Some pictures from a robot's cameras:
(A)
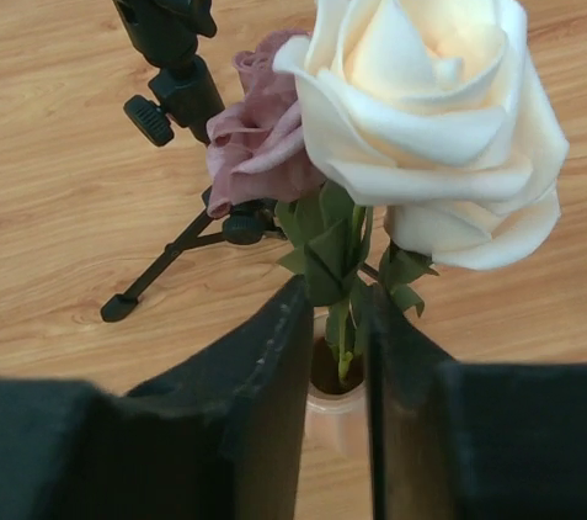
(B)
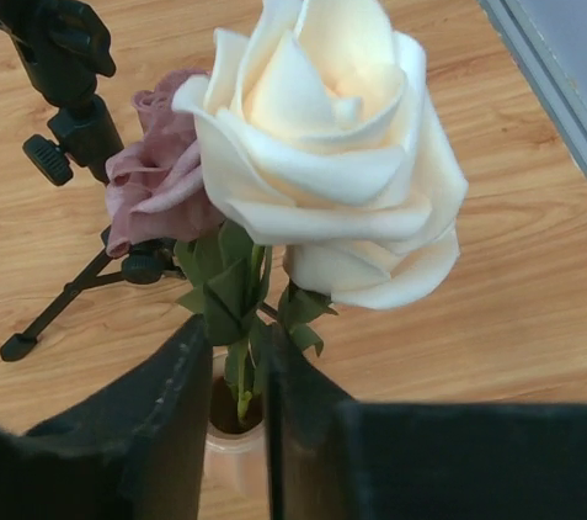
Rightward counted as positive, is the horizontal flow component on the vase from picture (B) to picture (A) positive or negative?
positive

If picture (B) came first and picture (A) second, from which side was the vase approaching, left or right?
left

